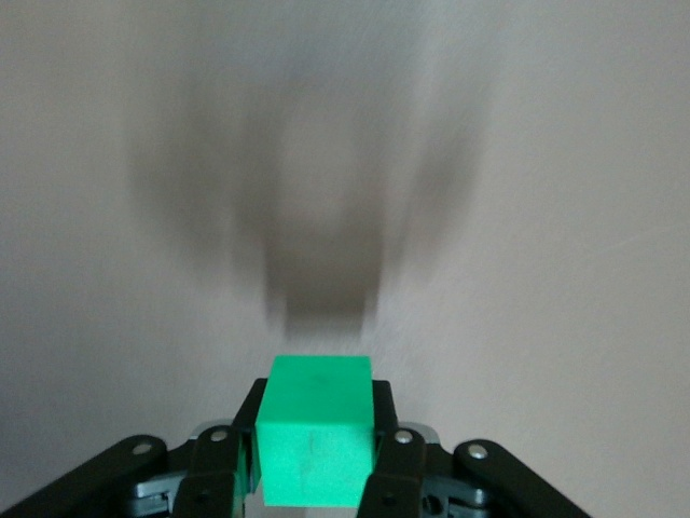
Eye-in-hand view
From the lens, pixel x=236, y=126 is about 16.6 centimeters away.
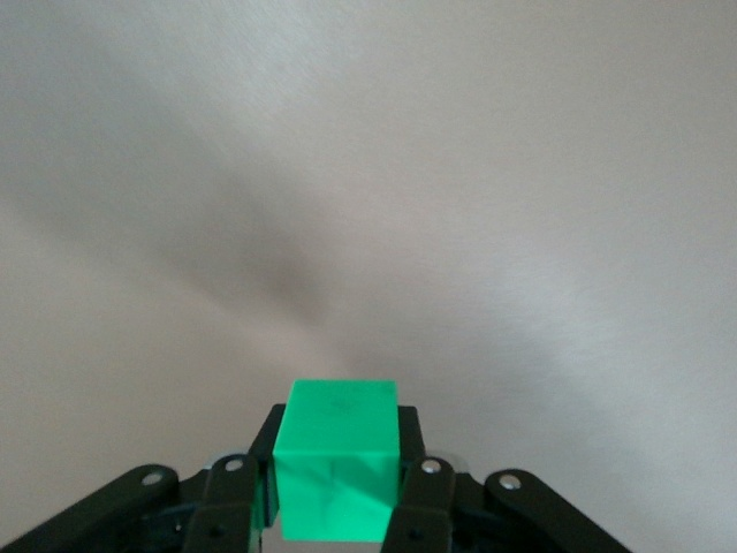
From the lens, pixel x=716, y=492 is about 26.4 centimeters away.
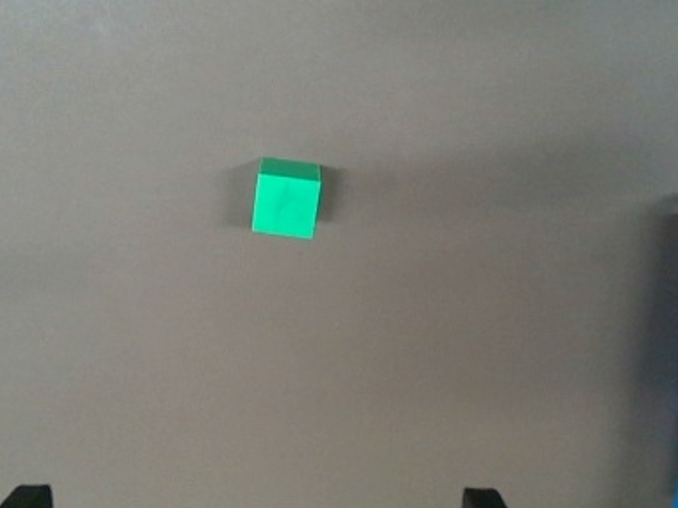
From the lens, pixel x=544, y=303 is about 45.7 centimeters away.
